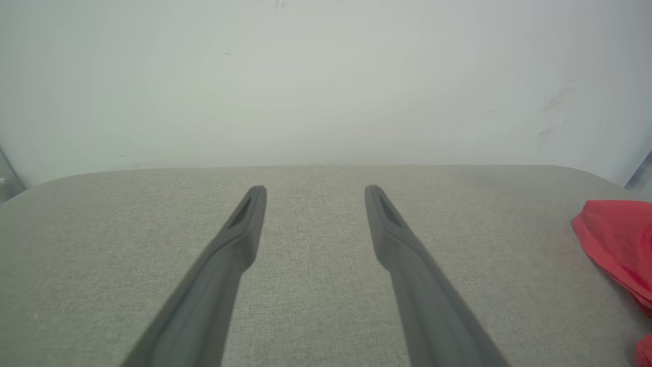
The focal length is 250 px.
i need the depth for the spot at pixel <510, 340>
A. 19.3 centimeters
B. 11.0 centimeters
A.
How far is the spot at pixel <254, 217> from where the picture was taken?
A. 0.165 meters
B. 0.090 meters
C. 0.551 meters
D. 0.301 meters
B.
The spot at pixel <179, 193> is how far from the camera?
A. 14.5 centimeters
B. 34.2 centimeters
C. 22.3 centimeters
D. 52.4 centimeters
B.
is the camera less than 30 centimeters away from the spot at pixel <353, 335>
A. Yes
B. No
A.
